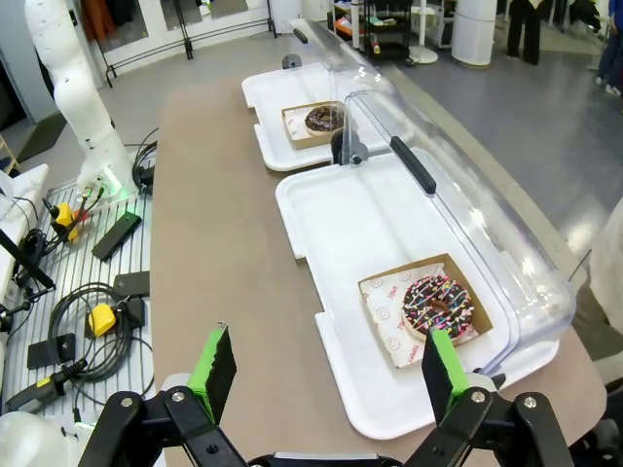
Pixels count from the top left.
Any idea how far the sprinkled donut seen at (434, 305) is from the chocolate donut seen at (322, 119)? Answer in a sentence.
The straight-line distance between the sprinkled donut seen at (434, 305) and the chocolate donut seen at (322, 119) is 48.2 cm.
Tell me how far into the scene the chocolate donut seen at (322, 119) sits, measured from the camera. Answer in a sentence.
Judging by eye, the chocolate donut seen at (322, 119) is 73.3 cm from the camera.
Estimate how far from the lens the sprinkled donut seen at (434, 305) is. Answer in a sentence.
The depth at the sprinkled donut seen at (434, 305) is 42.4 cm.
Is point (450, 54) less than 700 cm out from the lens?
Yes
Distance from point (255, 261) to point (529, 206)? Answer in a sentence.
The distance of point (529, 206) from point (255, 261) is about 170.2 cm.
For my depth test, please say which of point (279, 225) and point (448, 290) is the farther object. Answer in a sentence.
Out of point (279, 225) and point (448, 290), the one further from the camera is point (279, 225).
